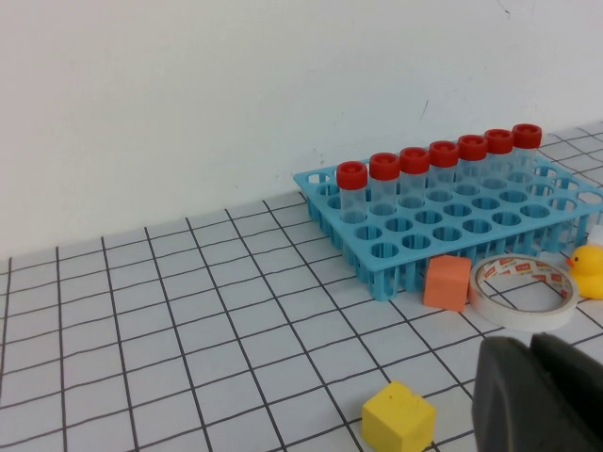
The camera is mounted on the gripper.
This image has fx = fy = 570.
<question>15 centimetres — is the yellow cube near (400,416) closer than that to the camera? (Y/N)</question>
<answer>N</answer>
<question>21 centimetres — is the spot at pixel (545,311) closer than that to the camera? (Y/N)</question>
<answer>N</answer>
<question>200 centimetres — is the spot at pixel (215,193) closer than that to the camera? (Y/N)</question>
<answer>Y</answer>
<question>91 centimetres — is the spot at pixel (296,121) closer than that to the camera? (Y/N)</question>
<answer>Y</answer>
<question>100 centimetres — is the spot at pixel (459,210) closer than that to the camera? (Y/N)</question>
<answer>Y</answer>
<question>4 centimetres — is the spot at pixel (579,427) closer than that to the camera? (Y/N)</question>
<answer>N</answer>
